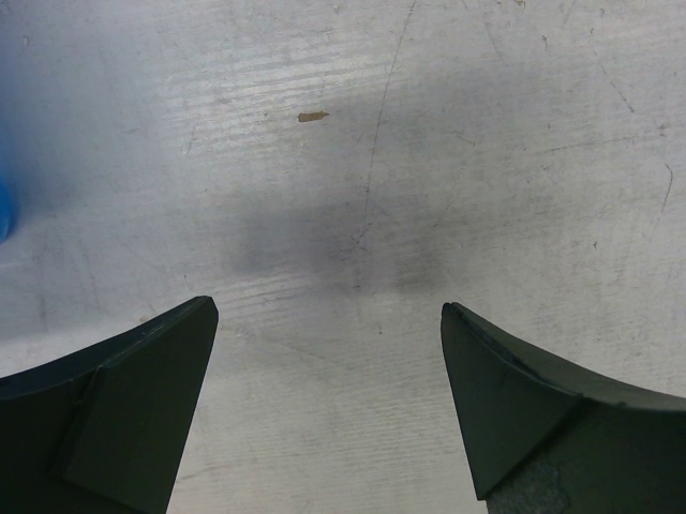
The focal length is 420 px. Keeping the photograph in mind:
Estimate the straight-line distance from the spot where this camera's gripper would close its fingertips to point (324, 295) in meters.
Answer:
0.05

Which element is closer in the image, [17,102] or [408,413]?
[17,102]

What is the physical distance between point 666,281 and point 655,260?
12 mm

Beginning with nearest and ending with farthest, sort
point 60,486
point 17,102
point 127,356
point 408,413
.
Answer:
point 60,486
point 127,356
point 17,102
point 408,413

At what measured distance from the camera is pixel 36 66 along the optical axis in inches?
6.56

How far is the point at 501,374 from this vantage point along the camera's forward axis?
0.09 m

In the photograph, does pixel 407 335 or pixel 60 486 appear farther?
pixel 407 335

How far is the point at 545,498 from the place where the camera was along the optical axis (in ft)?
0.25

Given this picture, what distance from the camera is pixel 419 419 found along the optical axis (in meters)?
0.22

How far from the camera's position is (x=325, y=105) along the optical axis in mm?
172

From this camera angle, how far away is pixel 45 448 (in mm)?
67

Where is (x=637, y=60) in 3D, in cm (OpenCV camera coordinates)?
(11.9, -8.1, 16.7)

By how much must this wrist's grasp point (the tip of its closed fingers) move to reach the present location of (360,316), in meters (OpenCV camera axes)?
(0.014, 0.009, 0.052)

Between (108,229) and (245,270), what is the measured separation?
0.06m

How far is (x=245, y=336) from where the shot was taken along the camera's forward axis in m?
0.20

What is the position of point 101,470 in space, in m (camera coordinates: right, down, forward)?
(-0.047, 0.041, 0.082)

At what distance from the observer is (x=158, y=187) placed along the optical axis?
182mm

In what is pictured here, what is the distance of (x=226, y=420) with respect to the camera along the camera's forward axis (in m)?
0.22

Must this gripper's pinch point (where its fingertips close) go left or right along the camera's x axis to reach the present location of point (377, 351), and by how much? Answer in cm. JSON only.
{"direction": "right", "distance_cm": 2.3}

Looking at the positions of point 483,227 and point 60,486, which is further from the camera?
point 483,227

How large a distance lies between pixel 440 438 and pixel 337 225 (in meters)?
0.13

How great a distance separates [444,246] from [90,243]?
16.0 cm

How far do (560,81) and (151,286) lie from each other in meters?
0.20

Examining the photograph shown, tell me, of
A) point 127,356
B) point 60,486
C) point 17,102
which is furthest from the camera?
point 17,102

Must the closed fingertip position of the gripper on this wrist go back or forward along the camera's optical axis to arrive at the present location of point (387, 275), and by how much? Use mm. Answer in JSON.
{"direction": "forward", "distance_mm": 46}

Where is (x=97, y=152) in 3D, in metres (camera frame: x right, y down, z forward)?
(-0.103, -0.046, 0.177)

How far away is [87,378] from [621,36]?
21.1cm
